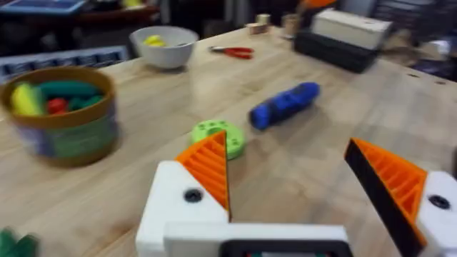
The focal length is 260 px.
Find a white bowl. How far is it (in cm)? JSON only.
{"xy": [167, 57], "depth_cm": 59.6}
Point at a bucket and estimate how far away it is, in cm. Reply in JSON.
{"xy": [70, 138], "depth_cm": 33.4}
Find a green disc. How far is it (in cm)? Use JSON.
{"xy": [207, 128], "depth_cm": 44.0}
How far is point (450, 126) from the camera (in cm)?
56.9
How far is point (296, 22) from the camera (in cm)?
91.3
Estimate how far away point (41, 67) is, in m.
1.330
